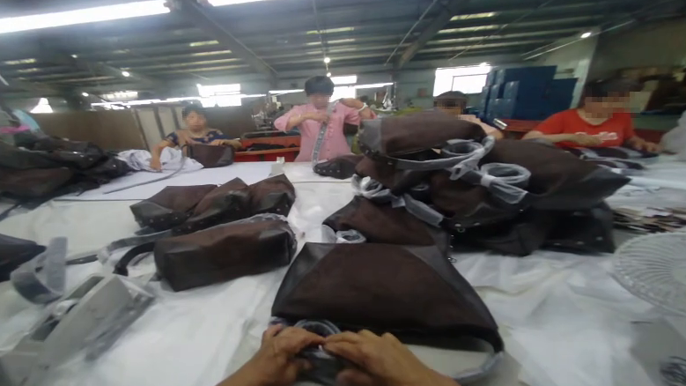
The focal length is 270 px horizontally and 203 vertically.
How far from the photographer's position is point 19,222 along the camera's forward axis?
88.3cm

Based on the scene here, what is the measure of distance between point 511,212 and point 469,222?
3.87 inches

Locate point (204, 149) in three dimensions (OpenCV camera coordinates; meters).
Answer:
(-0.936, -0.388, 1.689)

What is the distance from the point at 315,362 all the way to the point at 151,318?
1.079ft

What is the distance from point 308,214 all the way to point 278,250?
0.294m

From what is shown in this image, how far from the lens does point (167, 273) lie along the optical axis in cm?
54.3

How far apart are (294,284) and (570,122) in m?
2.193

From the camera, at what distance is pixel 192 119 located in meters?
1.795

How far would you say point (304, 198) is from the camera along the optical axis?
106.2 centimetres

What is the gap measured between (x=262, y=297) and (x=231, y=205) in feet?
1.188

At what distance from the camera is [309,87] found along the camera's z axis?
1569 millimetres

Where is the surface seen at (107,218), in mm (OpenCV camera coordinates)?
(-923, 140, 940)

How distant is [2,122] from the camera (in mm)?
1266

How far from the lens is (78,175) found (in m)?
1.185

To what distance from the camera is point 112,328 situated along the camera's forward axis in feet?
1.513

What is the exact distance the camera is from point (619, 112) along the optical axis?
75.49 inches

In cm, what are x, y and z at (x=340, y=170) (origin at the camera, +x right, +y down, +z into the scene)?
(-2.3, -15.1, 137.2)
